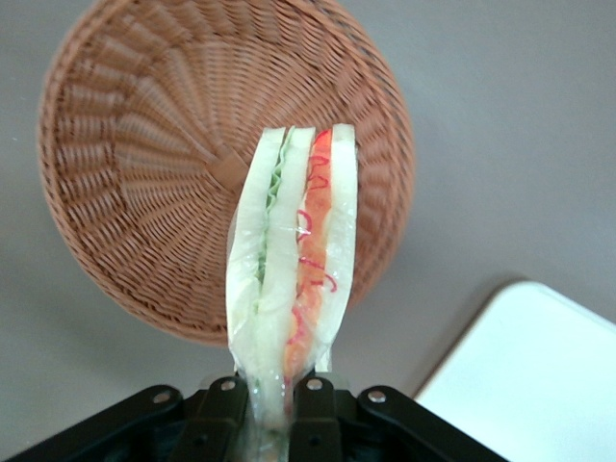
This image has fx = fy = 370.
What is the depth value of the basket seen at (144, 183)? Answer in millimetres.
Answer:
335 millimetres.
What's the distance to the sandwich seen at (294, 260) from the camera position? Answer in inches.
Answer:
5.9 inches.
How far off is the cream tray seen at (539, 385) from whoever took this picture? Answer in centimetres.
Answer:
37.9 centimetres.
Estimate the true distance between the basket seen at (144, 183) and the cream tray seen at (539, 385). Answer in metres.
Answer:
0.434 metres.
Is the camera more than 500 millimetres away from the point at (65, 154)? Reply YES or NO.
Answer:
NO.
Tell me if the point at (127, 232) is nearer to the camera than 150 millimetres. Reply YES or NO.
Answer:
NO.
